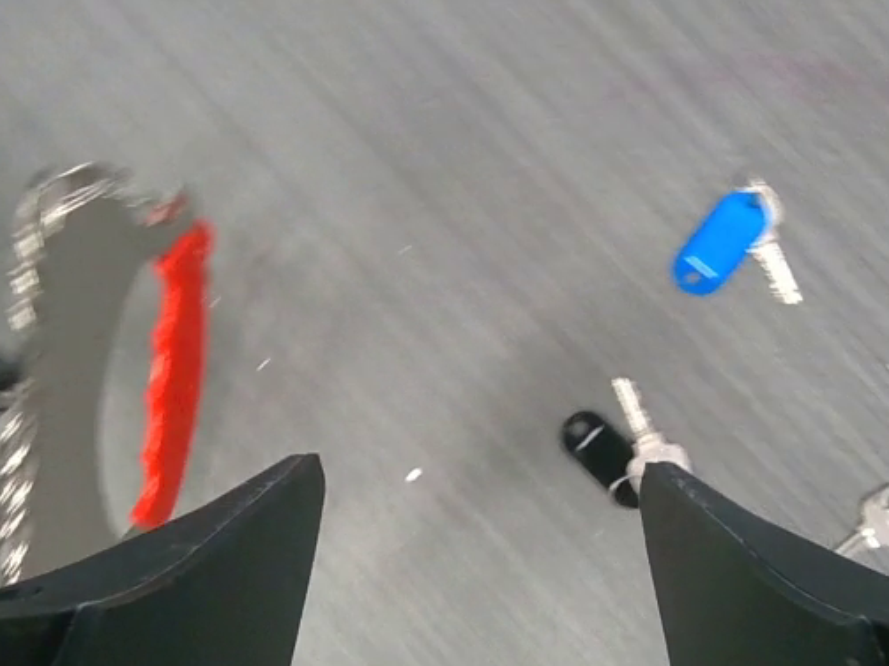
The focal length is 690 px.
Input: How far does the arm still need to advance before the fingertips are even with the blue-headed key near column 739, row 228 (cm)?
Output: 15.3 cm
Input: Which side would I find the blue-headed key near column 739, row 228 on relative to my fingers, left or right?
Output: right
